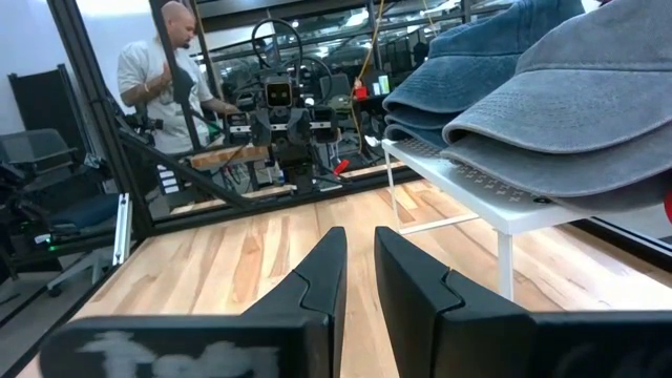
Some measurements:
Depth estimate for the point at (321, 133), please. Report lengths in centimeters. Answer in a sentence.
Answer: In camera coordinates, the point at (321, 133) has a depth of 62.2cm.
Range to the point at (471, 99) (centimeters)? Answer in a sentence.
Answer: The distance from the camera to the point at (471, 99) is 33.1cm.
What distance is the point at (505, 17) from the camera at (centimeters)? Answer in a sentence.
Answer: In this image, the depth of the point at (505, 17) is roughly 33.2cm.
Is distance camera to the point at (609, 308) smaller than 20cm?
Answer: no
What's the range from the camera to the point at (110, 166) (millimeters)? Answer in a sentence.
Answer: The camera sees the point at (110, 166) at a depth of 704mm.
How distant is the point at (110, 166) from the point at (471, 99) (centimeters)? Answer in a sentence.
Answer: In the real scene, the point at (471, 99) and the point at (110, 166) are separated by 70.5cm, point to point.
